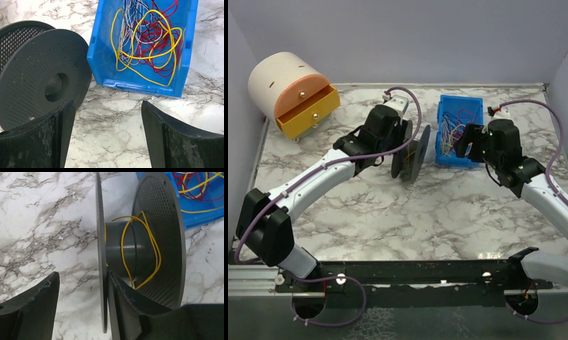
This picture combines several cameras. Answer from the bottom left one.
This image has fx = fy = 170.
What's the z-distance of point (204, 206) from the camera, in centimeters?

35.9 cm

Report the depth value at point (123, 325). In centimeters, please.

8.2 cm

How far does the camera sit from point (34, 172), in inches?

13.1 in

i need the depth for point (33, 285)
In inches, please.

12.3 in

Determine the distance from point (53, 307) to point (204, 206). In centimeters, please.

35.4 cm

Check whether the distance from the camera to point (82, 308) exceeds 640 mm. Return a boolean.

false

